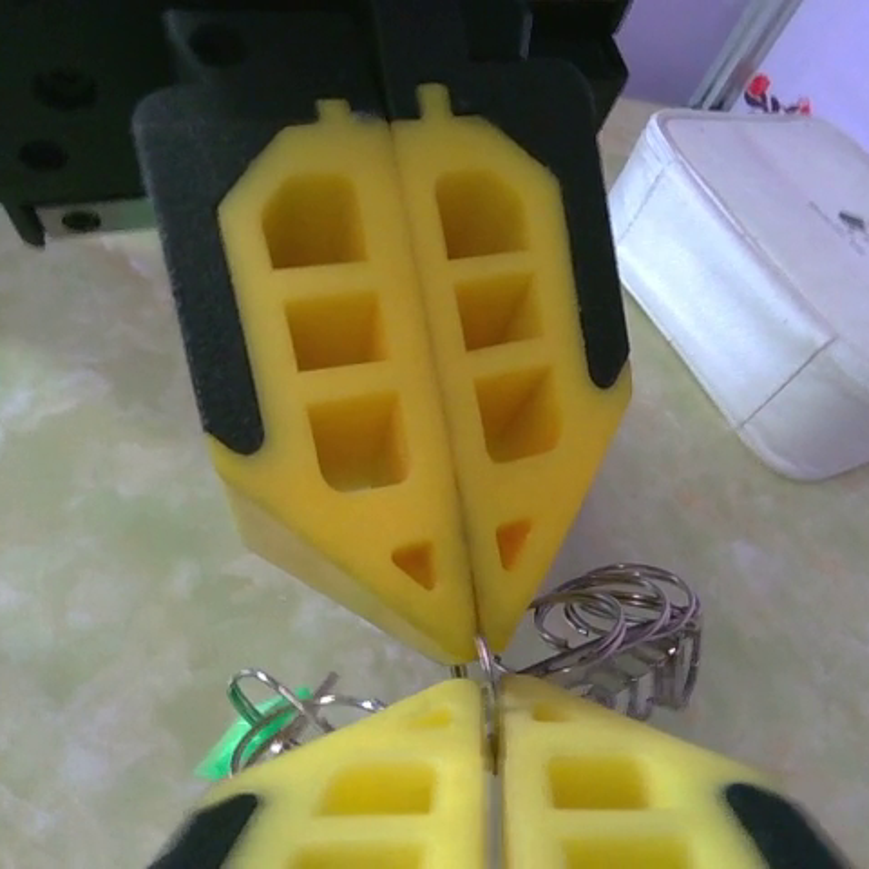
### How far to go forward till I'm level with the white case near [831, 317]?
A: 225 mm
B: 161 mm
C: 316 mm
D: 115 mm
C

### What distance is the small green-tagged key from the robot's fingertips?
A: 305 mm
B: 121 mm
C: 192 mm
D: 486 mm
C

### Looking at the image, how far left or right of the fingertips is the white case?
A: 197 mm right
B: 197 mm left
A

